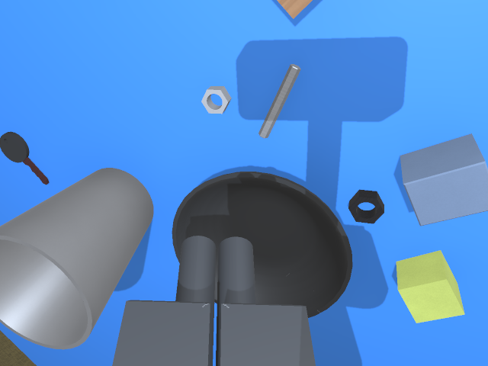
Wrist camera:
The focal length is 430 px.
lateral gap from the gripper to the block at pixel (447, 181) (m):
right: 0.12
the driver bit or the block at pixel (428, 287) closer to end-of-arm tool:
driver bit
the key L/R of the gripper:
left
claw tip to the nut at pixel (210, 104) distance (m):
0.17
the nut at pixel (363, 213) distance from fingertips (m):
0.18
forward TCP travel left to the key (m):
0.20
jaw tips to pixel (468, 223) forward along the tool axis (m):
0.11
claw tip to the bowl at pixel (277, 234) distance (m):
0.19
